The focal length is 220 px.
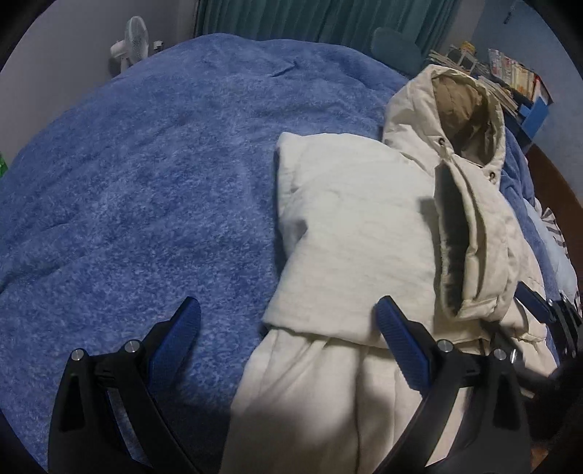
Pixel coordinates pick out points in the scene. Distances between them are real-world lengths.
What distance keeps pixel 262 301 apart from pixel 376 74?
733mm

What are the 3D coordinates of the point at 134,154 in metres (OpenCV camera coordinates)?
(-0.170, -0.092, 0.190)

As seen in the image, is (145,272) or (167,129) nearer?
(145,272)

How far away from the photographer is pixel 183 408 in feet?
0.285

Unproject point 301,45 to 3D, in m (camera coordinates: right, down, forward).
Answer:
(0.039, -0.618, 0.519)

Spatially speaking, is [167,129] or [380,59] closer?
[167,129]

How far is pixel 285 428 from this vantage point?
3.36 inches

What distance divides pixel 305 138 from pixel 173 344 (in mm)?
246

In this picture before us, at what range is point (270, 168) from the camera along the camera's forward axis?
224 mm

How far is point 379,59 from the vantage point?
84.9cm

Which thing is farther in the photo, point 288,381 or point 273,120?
point 273,120

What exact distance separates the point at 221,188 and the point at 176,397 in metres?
0.167

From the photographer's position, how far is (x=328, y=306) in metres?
0.119

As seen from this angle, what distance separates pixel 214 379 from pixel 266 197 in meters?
0.153

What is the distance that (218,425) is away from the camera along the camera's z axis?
0.087 m

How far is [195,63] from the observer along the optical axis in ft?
1.268

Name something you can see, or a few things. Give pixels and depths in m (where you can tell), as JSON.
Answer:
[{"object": "cream hooded jacket", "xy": [346, 219], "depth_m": 0.148}, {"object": "white fan", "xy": [133, 40]}, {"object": "blue blanket", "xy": [146, 164], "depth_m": 0.185}]

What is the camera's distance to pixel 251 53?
466mm
